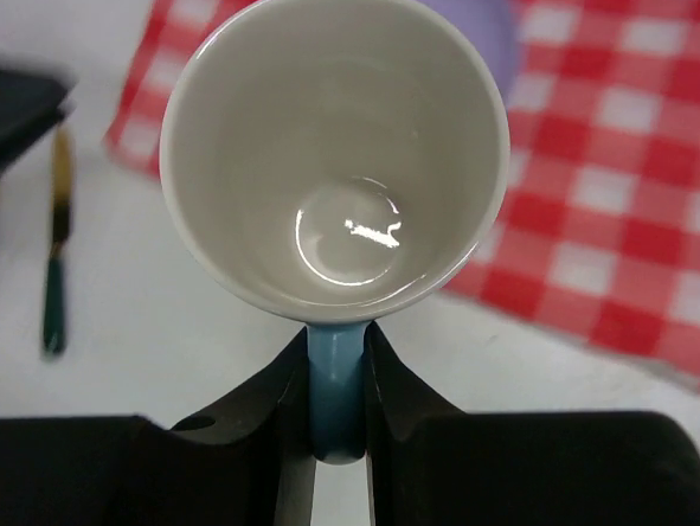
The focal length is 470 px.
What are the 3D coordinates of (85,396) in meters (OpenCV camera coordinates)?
(-0.192, 0.097, 0.340)

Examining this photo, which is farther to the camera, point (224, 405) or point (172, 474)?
point (224, 405)

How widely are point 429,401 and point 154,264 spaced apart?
31.2cm

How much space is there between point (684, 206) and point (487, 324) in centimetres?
13.1

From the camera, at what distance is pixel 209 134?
123 millimetres

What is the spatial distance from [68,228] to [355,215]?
1.021 feet

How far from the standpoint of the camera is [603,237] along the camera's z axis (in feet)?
0.892

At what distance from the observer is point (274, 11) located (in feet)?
0.378

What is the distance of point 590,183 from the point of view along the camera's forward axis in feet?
0.933

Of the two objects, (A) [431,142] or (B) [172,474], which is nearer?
(B) [172,474]

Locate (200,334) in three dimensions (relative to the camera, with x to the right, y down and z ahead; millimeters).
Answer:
(-105, 50, 330)

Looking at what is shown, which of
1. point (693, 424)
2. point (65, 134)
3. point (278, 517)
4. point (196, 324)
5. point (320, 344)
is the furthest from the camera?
point (65, 134)

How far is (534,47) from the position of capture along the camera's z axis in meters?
0.316

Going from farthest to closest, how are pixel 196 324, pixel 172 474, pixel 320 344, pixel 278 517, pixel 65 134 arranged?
pixel 65 134
pixel 196 324
pixel 320 344
pixel 278 517
pixel 172 474

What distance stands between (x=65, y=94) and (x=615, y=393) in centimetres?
37.8

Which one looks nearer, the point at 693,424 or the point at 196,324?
the point at 693,424

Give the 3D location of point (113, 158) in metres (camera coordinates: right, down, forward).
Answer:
(-0.190, -0.084, 0.378)

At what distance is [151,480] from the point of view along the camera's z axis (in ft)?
0.129

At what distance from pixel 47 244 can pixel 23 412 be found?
0.425 ft

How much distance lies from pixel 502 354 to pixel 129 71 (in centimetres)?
36.8

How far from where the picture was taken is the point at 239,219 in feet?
0.451

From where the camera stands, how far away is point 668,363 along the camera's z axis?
25.2cm

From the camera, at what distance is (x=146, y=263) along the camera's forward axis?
35.2 cm
